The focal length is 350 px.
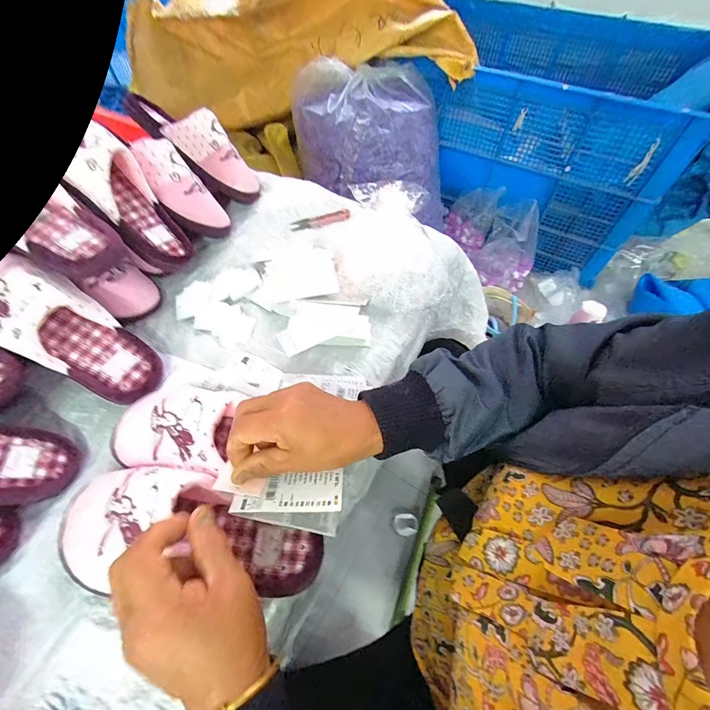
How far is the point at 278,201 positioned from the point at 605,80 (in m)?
1.34

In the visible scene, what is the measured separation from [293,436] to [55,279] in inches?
13.47

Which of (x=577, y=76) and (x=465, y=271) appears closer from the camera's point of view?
(x=465, y=271)

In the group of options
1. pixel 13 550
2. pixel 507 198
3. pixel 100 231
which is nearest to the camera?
pixel 13 550

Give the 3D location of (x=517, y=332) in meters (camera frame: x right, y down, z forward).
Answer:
(0.153, -0.021, 0.329)

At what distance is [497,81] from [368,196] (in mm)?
599

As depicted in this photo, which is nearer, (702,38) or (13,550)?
(13,550)

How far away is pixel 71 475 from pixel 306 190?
0.56 m

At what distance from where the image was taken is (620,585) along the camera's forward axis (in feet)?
0.53

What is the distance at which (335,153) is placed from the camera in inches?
36.83

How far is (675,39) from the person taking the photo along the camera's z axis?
3.548ft

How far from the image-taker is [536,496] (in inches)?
9.63

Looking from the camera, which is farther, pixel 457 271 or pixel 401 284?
pixel 457 271

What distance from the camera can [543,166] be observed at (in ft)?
3.31

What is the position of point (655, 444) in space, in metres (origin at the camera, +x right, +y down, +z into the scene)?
(0.147, 0.044, 0.170)

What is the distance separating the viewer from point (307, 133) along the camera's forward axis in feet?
3.04

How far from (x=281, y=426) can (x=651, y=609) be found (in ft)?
0.77

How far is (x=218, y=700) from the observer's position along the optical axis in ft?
0.70

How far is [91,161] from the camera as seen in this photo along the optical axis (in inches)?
15.63

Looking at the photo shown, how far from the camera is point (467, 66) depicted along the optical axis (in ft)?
2.83

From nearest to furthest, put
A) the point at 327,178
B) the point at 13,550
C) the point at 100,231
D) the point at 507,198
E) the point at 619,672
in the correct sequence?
the point at 619,672 < the point at 13,550 < the point at 100,231 < the point at 327,178 < the point at 507,198

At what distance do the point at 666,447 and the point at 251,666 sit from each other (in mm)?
274

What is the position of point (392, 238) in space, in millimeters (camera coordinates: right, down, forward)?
(55, -173, 519)
